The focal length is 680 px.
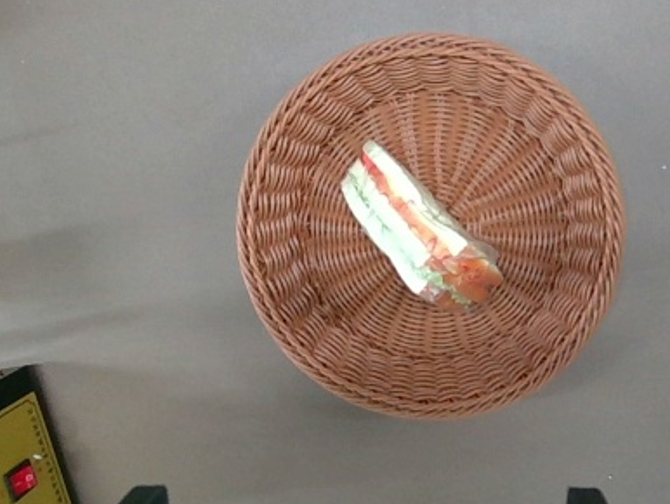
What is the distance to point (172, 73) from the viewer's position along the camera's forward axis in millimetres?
578

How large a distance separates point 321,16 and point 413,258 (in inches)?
8.89

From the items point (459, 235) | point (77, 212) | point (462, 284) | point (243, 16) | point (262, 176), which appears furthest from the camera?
point (77, 212)

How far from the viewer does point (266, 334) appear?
60.1 cm

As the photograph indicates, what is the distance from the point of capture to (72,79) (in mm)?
594

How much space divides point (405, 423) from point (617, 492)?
0.658 ft

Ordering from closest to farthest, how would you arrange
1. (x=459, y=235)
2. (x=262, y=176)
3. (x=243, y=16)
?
(x=459, y=235) → (x=262, y=176) → (x=243, y=16)

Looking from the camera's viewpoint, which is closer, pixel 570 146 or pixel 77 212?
pixel 570 146

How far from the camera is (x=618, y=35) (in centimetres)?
50.9

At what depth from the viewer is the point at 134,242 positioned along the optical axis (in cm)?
60.8

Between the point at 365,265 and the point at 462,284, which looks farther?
the point at 365,265

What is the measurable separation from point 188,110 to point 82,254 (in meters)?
0.159

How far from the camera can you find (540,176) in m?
0.522

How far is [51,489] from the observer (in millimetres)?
623

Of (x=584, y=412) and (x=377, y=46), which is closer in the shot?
(x=377, y=46)

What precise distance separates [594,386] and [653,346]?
61 millimetres

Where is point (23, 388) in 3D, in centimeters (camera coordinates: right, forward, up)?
(-27.0, 62.2, -12.0)

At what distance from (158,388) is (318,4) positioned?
0.360 metres

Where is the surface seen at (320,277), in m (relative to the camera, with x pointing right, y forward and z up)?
(-0.011, 0.571, -0.022)

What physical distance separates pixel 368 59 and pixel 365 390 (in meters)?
0.252

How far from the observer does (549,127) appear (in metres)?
0.498

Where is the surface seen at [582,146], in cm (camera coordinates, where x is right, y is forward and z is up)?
(18.1, 47.6, 7.7)

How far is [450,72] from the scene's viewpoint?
0.504 m
